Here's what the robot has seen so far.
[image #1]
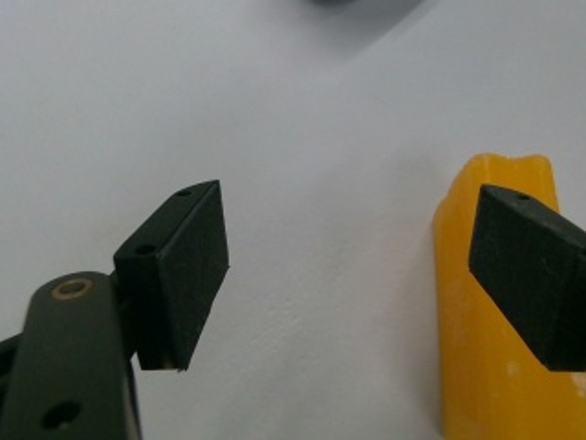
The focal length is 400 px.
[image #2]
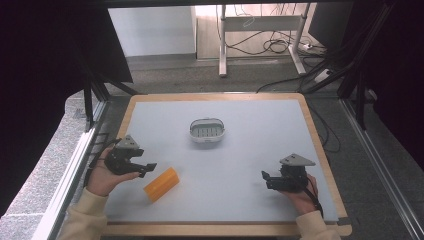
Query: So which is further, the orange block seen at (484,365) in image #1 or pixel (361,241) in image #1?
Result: pixel (361,241) in image #1
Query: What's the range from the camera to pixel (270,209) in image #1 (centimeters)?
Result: about 21.3 cm
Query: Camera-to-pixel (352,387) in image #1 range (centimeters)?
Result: about 17.8 cm
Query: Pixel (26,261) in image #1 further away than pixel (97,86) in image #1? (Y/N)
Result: N
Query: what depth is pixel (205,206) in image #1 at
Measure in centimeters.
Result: about 9.6 cm
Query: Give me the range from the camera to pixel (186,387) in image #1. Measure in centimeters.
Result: about 18.4 cm
